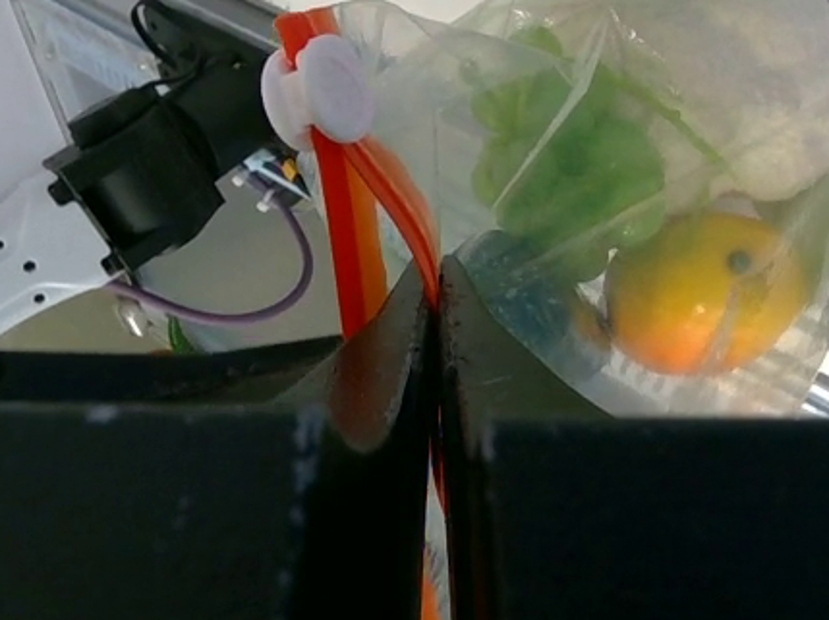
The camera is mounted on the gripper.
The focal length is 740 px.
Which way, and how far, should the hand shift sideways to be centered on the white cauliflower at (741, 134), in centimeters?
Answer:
12.5 centimeters to the right
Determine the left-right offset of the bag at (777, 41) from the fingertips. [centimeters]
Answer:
13.6 centimeters to the right
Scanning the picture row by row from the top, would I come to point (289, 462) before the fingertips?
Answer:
no
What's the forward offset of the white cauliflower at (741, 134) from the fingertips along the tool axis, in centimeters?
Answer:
~11.0 centimeters
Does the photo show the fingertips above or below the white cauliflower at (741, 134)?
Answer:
below
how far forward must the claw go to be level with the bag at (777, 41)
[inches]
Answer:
~5.2 inches
